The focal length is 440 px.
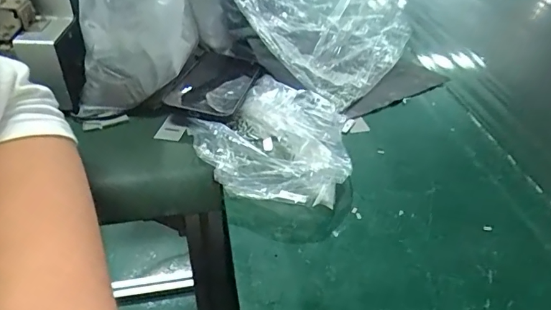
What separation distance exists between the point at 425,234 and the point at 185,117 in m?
0.243

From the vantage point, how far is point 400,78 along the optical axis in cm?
55.3

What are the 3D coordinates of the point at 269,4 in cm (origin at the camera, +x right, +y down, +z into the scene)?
(-0.8, -19.9, 58.6)

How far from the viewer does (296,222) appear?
365mm

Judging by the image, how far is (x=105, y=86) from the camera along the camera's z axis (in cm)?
44.0

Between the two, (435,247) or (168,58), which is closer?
(435,247)

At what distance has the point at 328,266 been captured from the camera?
0.333 m

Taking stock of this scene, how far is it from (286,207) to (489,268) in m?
0.163

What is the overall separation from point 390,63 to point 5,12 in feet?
1.407

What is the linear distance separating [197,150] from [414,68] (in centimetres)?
32.5

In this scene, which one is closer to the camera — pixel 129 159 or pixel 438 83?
pixel 129 159

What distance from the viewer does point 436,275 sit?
1.087 feet

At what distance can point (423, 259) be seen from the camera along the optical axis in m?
0.340

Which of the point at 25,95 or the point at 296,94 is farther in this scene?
the point at 296,94

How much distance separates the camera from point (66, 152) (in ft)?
1.047

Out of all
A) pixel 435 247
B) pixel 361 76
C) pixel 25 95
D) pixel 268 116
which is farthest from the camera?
pixel 361 76

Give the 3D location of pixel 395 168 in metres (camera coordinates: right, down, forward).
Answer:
(0.115, 0.013, 0.424)

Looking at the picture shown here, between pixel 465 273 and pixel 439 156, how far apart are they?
139 mm

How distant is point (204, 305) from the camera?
1.865ft

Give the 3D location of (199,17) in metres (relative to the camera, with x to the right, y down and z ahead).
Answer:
(-0.096, -0.175, 0.564)

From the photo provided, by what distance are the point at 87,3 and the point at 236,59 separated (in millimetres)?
191

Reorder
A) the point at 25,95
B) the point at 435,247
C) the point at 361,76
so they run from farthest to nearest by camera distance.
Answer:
the point at 361,76 → the point at 435,247 → the point at 25,95

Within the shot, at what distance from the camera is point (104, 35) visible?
42.8cm
